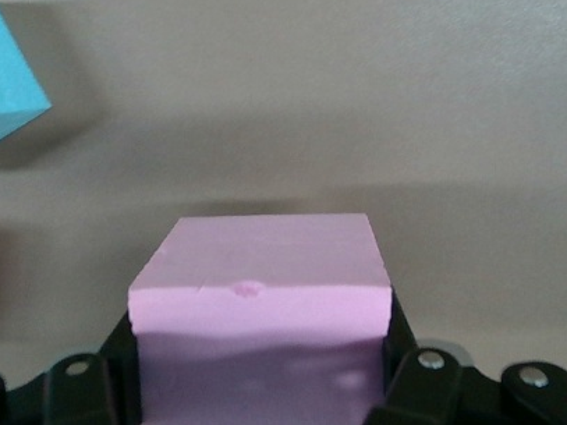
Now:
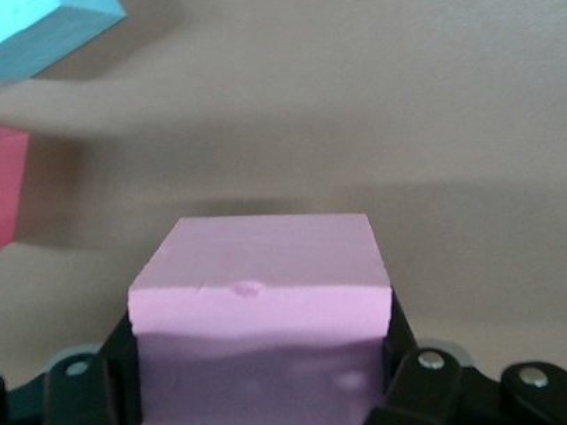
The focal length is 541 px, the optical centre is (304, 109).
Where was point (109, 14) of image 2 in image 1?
[30, 110]
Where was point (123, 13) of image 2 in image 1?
[48, 104]
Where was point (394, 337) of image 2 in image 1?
on the gripper
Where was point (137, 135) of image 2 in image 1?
[63, 226]
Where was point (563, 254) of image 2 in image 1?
[491, 348]
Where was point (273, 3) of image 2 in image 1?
[199, 96]
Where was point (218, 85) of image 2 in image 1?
[144, 177]
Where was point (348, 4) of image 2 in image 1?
[274, 98]
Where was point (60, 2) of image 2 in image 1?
out of view
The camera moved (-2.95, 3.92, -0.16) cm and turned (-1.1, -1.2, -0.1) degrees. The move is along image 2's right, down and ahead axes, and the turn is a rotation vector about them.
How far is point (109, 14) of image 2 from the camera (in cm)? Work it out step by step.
Same point in image 1: (30, 110)
Lens distortion: small
Without the rotation = (30, 110) rotated by (1.1, 1.2, 0.1) degrees = (44, 99)
Disparity in y = 99 − 14 = 85 px
Pixels from centre = 99 − 109 = -10 px
Depth = (focal length × move down − pixels from centre × move ahead) ÷ disparity = (541 × 3.92 − (-10) × (-0.16)) ÷ 85 = (2120.72 − 1.6) ÷ 85 = 2119.12 ÷ 85 = 24.9 cm
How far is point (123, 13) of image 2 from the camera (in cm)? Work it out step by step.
Same point in image 1: (48, 104)
Lens distortion: small
Without the rotation = (48, 104) rotated by (1.1, 1.2, 0.1) degrees = (62, 93)
Disparity in y = 93 − 13 = 80 px
Pixels from centre = 93 − 109 = -16 px
Depth = (focal length × move down − pixels from centre × move ahead) ÷ disparity = (541 × 3.92 − (-16) × (-0.16)) ÷ 80 = (2120.72 − 2.56) ÷ 80 = 2118.16 ÷ 80 = 26.5 cm
